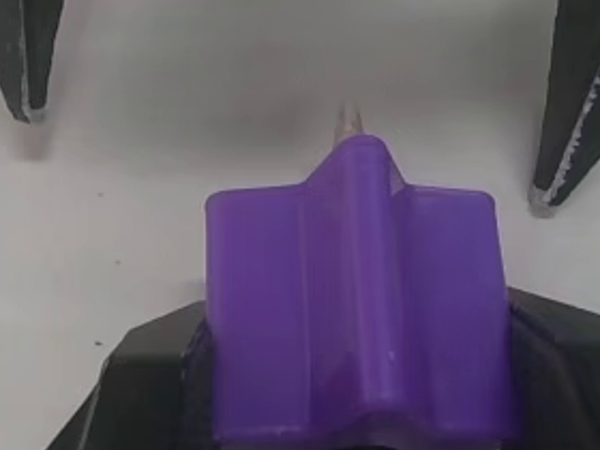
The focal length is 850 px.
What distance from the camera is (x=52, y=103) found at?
5.03 inches

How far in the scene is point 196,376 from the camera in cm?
7.8

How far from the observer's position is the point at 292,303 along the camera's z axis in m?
0.09

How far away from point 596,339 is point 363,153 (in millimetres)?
29

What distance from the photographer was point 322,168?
9.1cm

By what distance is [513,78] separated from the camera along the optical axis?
0.13 m

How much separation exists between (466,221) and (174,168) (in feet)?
0.16

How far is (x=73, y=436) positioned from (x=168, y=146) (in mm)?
61

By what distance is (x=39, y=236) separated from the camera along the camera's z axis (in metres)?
0.12

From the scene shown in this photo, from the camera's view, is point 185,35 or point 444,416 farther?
point 185,35

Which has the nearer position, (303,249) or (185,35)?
(303,249)

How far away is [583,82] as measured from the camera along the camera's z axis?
10.9 cm

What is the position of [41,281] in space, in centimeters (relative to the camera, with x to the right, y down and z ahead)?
(-3.4, 0.8, 11.1)

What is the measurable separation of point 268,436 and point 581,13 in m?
0.07

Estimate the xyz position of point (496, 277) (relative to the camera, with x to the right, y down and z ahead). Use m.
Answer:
(0.021, 0.006, 0.089)

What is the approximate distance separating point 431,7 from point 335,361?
0.08 metres

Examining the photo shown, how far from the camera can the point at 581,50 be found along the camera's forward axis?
11.0 centimetres

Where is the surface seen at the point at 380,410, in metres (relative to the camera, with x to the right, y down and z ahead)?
(0.007, 0.016, 0.074)

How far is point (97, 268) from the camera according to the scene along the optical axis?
11.3 cm
